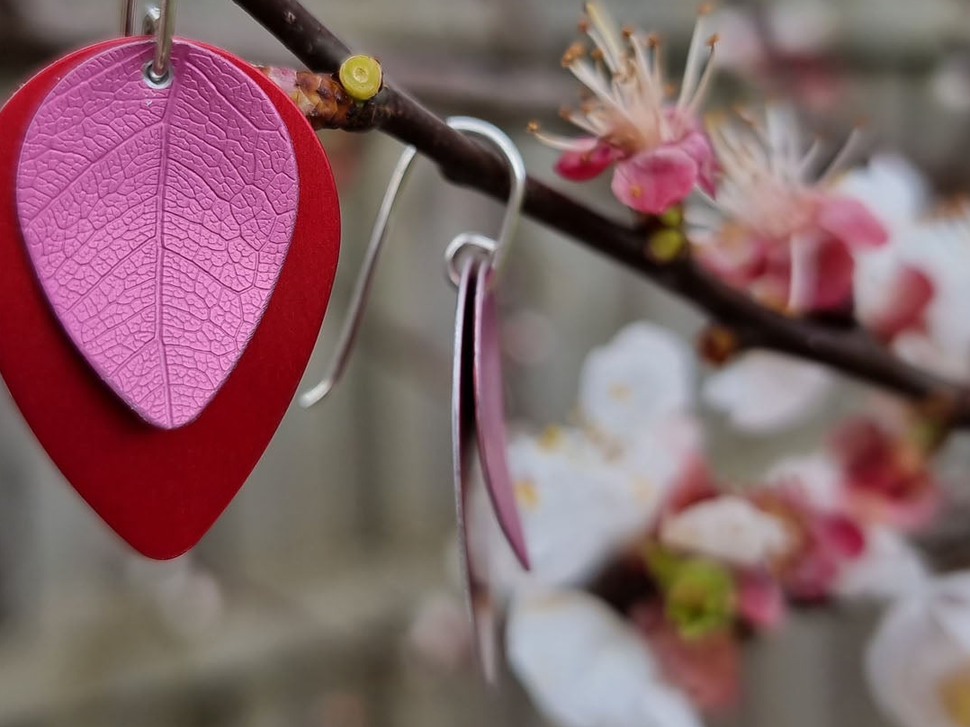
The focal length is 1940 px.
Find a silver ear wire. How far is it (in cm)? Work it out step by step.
Location: (451, 251)
Edges: (300, 406), (512, 143)
Apparent size = √((512 − 300)² + (406 − 143)²) = 338 px
Real size ≈ 3.2 cm
Distance from the camera = focal length × real size ÷ apparent size = 1940 × 3.2 ÷ 338 = 18.4 cm
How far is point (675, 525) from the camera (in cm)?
22.6
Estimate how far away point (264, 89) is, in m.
0.160
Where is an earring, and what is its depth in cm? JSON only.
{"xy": [150, 262], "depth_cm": 15.7}
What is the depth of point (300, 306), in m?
0.162
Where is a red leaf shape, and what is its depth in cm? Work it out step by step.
Location: (84, 408)
Edges: (12, 98), (224, 505)
Apparent size = √((224 − 12)² + (505 − 98)²) = 459 px
Real size ≈ 3.8 cm
Distance from the camera = focal length × real size ÷ apparent size = 1940 × 3.8 ÷ 459 = 16.1 cm
